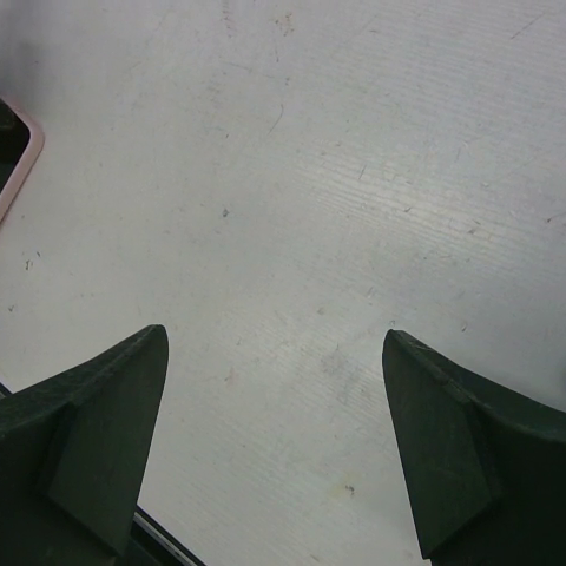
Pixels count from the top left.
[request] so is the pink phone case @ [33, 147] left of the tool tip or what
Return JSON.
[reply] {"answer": true}
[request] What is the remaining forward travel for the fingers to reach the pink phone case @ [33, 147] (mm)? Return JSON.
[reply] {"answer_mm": 248}
